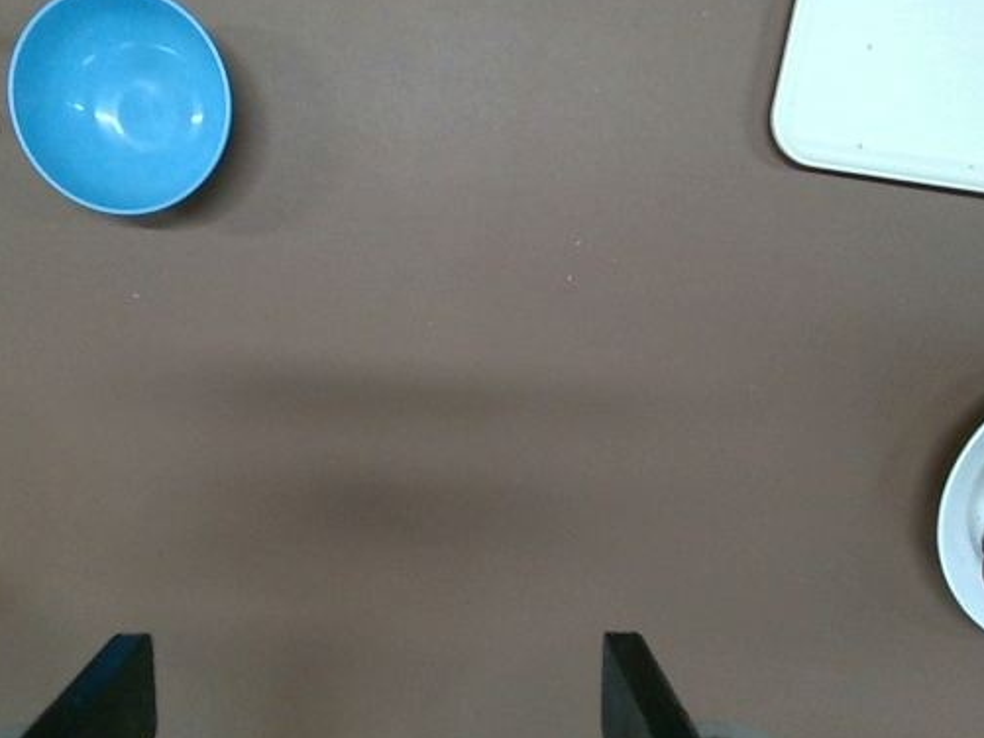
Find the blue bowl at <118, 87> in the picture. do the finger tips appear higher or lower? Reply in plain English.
The finger tips are lower in the picture.
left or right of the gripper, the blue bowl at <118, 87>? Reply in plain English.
Horizontally, the blue bowl at <118, 87> is offset from the gripper to the left.
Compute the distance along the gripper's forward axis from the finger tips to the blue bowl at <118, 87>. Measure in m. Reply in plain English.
The forward distance from the fingertips along the gripper's pointing direction to the blue bowl at <118, 87> is 0.346m.
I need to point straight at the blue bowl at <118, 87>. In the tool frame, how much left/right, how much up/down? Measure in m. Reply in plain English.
To center the blue bowl at <118, 87> on the tool axis, the gripper moves 0.191m left and 0.211m up.
